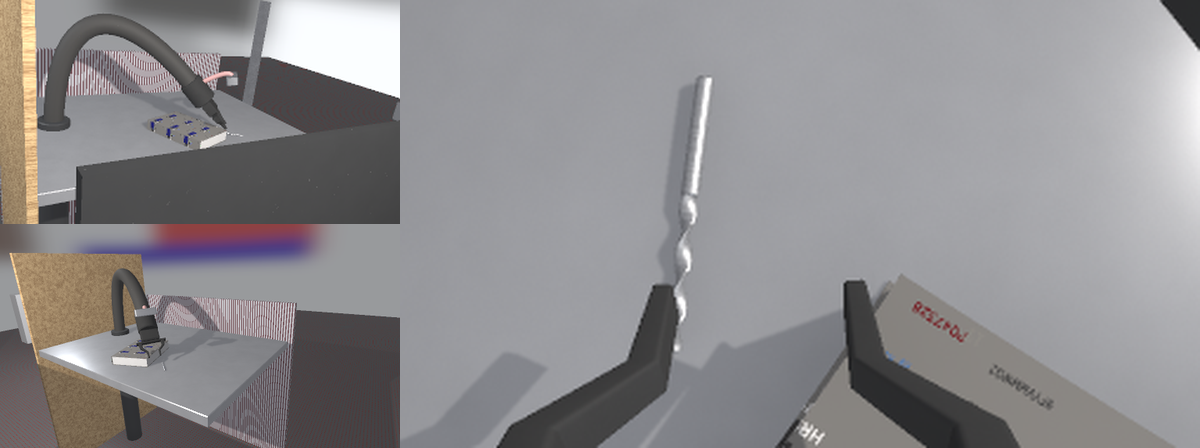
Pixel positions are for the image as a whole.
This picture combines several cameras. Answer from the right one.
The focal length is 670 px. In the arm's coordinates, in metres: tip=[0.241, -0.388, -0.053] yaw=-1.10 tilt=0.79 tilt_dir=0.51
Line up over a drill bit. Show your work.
Drill bit: pixel (691, 192)
Where the gripper would land if lowered vertically: (773, 303)
Gap right in the picture ≈ -0.020 m
Gap up in the picture ≈ 0.029 m
Picture right, in the arm's axes = (cos(yaw), sin(yaw)) = (cos(-1.10), sin(-1.10)) = (0.454, -0.891)
Picture up, in the arm's axes = (-sin(yaw), cos(yaw)) = (0.891, 0.454)
Move = gap right × picture right + gap up × picture up = -0.020 × (0.454, -0.891) + 0.029 × (0.891, 0.454) = (0.017, 0.031) m
New position = tip + move = (0.241, -0.388) + (0.017, 0.031) = (0.258, -0.357) m
Length of the move = √(0.017² + 0.031²) = 0.035 m
Lined up before moving (within 0.02 m)? 0.035 ≥ 0.02, so no
